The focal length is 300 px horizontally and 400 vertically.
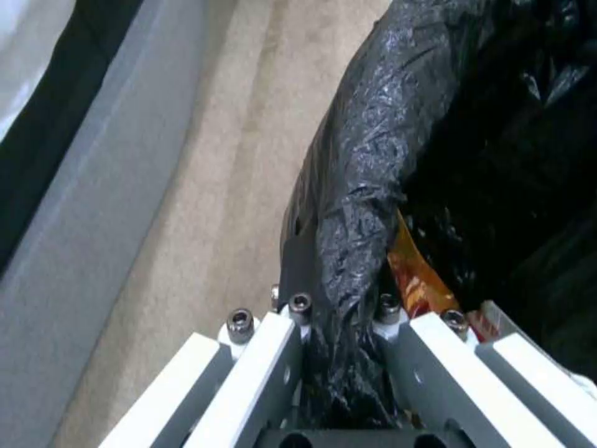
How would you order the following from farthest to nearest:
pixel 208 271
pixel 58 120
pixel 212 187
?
1. pixel 212 187
2. pixel 208 271
3. pixel 58 120

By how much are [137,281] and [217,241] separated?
0.147m

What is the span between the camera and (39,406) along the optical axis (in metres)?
0.405

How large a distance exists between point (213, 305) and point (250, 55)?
0.502 m

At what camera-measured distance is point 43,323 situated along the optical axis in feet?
1.264

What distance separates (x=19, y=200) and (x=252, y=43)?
23.42 inches

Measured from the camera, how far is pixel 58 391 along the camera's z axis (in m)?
0.431

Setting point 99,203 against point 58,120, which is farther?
point 99,203

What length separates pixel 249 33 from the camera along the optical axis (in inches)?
31.89

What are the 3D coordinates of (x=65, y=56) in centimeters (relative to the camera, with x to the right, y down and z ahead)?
(-29.6, -16.1, 38.1)

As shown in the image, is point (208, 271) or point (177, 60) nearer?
point (208, 271)

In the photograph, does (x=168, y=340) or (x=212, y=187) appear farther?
(x=212, y=187)

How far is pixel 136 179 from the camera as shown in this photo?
1.704 ft

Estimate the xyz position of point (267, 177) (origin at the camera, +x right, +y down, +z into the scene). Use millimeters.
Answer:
(-65, -74, 604)

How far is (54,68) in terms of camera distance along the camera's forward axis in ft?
1.198

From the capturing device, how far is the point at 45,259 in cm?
37.5

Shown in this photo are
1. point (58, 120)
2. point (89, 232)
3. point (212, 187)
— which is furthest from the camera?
point (212, 187)

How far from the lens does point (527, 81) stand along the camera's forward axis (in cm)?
16.7

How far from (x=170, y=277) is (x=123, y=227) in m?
0.098

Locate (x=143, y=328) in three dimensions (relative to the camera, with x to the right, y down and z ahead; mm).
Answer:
(-257, 125, 498)

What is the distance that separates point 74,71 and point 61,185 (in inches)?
4.48

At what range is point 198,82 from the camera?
2.388 ft

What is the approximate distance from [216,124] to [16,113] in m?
0.397
